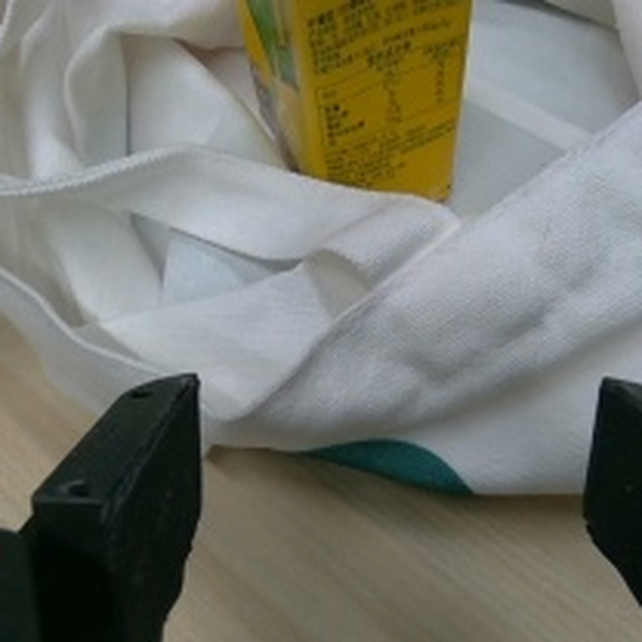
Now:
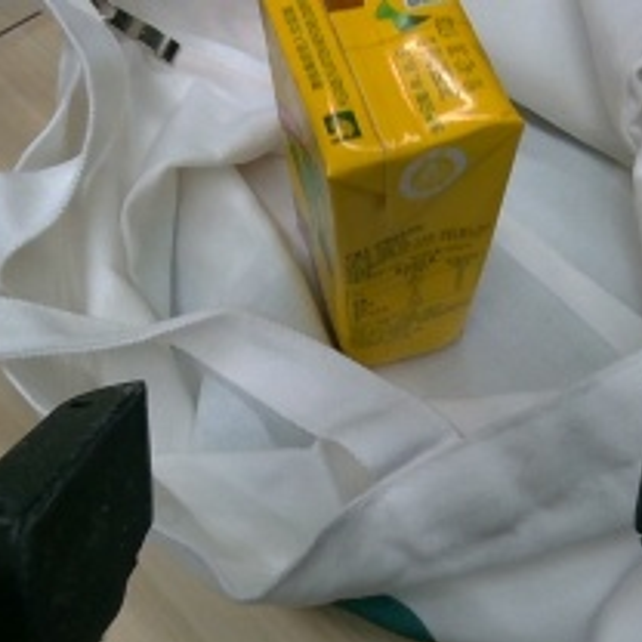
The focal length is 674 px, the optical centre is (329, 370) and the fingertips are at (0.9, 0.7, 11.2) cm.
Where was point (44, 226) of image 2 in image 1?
out of view
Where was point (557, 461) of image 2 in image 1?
[580, 228]
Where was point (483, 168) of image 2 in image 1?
out of view
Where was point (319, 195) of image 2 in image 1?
out of view
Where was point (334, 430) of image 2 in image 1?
[320, 243]
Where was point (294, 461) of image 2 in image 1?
[277, 286]
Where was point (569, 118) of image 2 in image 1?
out of view
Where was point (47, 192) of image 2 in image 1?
out of view
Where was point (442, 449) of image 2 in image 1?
[446, 238]
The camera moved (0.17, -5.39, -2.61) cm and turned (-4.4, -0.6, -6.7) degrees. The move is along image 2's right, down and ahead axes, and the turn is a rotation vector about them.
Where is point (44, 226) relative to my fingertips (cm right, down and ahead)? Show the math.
Same point in image 1: out of view, so can't triangulate
Depth by eye ≈ 18.3 cm
Right of the camera = (x − centre x) × depth ÷ focal length = (44 − 329) × 18.3 ÷ 674 = -7.7 cm
Down from the camera = (y − centre y) × depth ÷ focal length = (226 − 370) × 18.3 ÷ 674 = -3.9 cm
Offset = (right, down, depth) − fingertips = (-7.7, -3.9, 18.3) − (0.9, 0.7, 11.2) = (-8.6, -4.6, 7.1) cm
If I closed now, would that point be between the fingertips? no
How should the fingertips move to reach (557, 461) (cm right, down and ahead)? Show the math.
Same point in image 1: (580, 228)
Lens distortion: small
Corrected for the turn = (580, 228) rotated by (4.4, 0.6, 6.7) degrees = (611, 204)
Disparity in y = 204 − 461 = -257 px
Pixels from centre = 204 − 370 = -166 px
Depth = (focal length × move down − pixels from centre × move ahead) ÷ disparity = (674 × (-5.39) − (-166) × (-2.61)) ÷ (-257) = (-3632.86 − 433.26) ÷ (-257) = -4066.12 ÷ (-257) = 15.8 cm
Right of the camera = (x − centre x) × depth ÷ focal length = (557 − 329) × 15.8 ÷ 674 = 5.3 cm
Down from the camera = (y − centre y) × depth ÷ focal length = (461 − 370) × 15.8 ÷ 674 = 2.1 cm
Offset = (right, down, depth) − fingertips = (5.3, 2.1, 15.8) − (0.9, 0.7, 11.2) = (4.4, 1.4, 4.6) cm
If I closed now, would that point be between the fingertips? no
